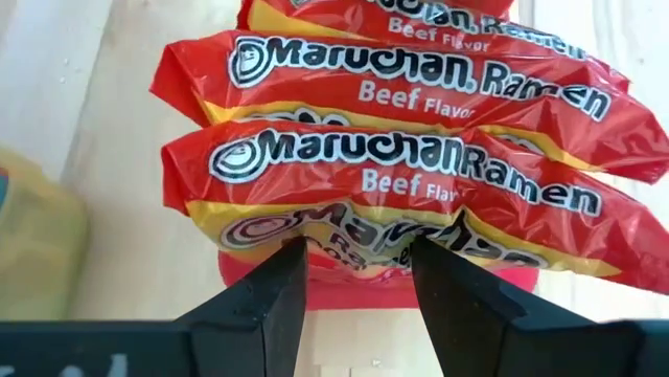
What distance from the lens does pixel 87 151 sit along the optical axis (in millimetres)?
183

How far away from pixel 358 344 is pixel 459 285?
124 millimetres

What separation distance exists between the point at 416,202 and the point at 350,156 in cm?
2.0

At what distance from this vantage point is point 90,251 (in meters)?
0.17

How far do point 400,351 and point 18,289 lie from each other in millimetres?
194

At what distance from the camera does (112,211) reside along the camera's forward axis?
17.8cm

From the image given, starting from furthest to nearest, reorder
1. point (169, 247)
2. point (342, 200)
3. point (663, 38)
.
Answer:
point (663, 38)
point (169, 247)
point (342, 200)

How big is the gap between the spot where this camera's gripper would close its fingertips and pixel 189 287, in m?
0.11

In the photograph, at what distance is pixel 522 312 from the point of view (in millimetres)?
61

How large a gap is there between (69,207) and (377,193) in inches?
6.84

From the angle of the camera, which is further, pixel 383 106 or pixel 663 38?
pixel 663 38

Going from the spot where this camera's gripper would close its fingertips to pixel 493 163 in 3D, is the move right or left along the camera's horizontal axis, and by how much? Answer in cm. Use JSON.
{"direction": "right", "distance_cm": 3.3}

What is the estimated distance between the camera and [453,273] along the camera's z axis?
7.9 cm

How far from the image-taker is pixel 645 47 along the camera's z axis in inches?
11.04

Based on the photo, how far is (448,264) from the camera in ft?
0.28

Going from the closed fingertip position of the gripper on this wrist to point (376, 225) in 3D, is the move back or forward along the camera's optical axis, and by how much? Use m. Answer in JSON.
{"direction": "back", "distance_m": 0.021}

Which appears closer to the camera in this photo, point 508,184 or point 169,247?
point 508,184

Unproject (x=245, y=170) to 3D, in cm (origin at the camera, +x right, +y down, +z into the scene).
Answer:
(-2.1, -0.5, 8.0)

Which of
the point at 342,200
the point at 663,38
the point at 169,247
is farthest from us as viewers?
the point at 663,38

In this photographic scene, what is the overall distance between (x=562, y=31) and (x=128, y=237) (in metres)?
0.34

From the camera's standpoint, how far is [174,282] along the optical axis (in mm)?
174

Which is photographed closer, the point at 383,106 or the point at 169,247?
the point at 383,106

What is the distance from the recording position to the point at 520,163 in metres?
0.09

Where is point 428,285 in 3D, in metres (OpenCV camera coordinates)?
(0.026, 0.026, 0.093)

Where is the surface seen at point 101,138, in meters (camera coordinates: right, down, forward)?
(-0.127, -0.029, 0.186)

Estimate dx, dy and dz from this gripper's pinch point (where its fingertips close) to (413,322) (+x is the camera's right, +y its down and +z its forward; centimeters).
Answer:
(3.5, 5.5, 8.2)

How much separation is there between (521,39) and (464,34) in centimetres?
1.8
